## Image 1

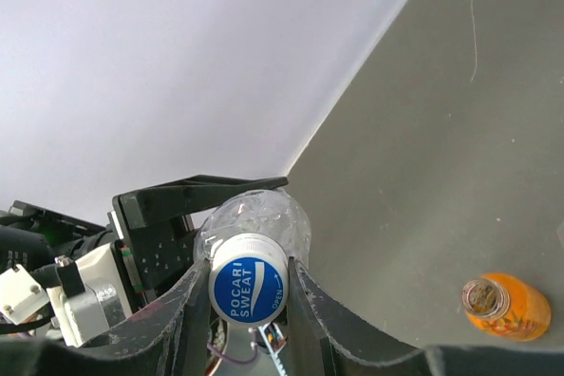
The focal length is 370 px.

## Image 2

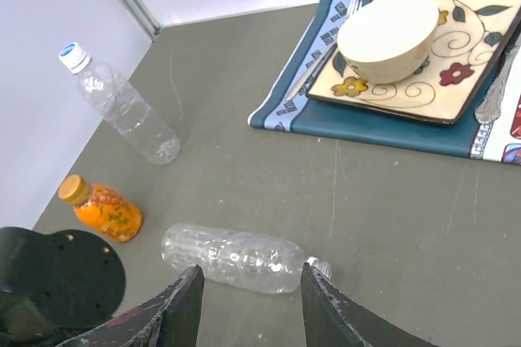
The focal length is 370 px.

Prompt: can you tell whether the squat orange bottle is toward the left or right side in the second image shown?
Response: left

